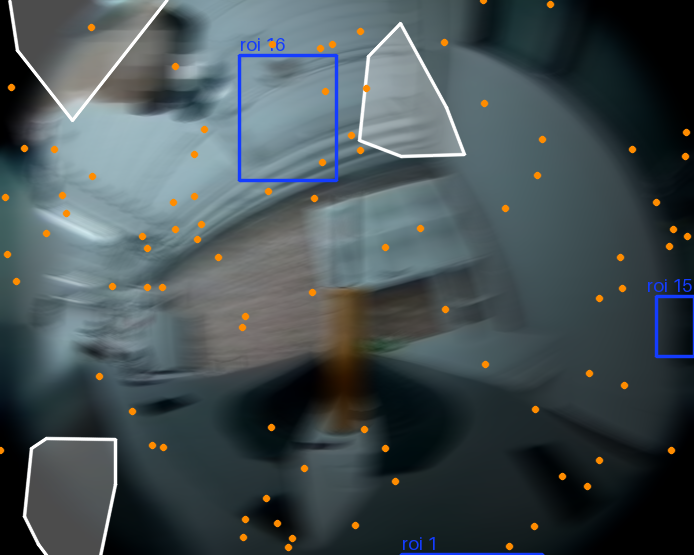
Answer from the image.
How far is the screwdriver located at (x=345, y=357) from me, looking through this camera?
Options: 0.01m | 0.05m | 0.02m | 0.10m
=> 0.10m
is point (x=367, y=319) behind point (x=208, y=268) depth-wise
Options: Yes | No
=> No
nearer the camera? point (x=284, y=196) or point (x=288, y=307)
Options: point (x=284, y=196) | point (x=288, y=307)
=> point (x=288, y=307)
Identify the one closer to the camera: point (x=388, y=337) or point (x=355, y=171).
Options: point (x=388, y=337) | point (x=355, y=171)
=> point (x=388, y=337)
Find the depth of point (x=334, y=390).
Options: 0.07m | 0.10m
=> 0.10m
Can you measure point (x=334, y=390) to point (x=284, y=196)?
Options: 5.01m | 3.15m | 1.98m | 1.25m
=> 1.98m
